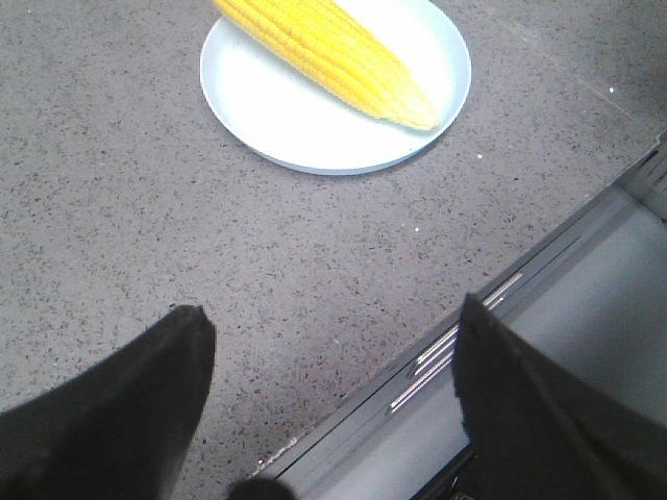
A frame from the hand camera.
Q: What depth does the camera see the surface at [603, 36] at? Answer in millimeters. Roughly is fine. Answer in JSON.
A: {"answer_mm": 397}
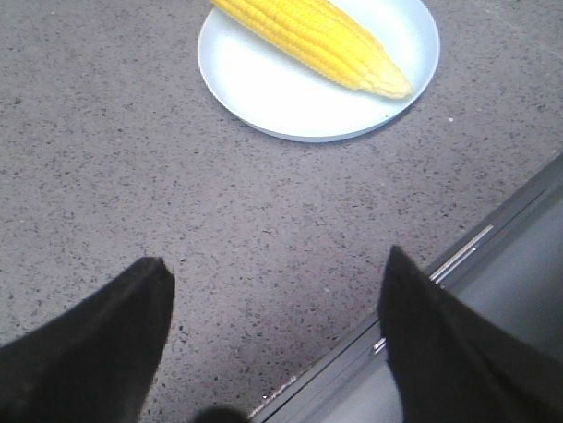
Q: What depth does the camera see the surface at [497, 123] at? Answer in millimeters. Roughly is fine. Answer in JSON.
A: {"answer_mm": 325}
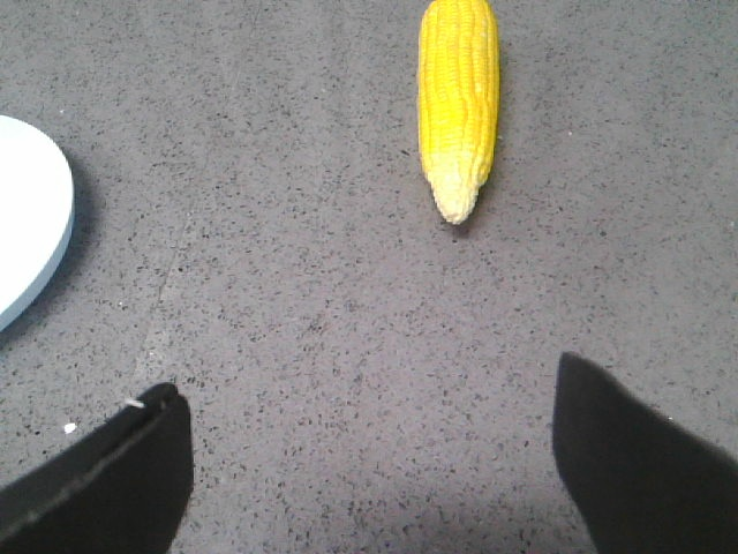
Q: What depth does the camera see the surface at [201, 382] at? Answer in millimeters. Roughly is fine. Answer in JSON.
A: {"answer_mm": 274}
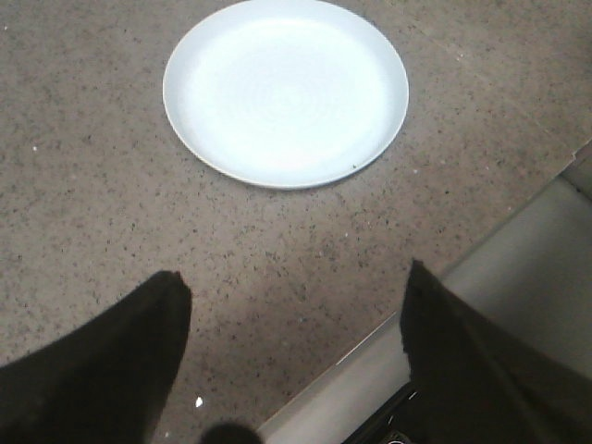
Q: What depth does the camera see the surface at [562, 382] at? Answer in millimeters. Roughly is fine. Answer in JSON.
A: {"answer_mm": 70}
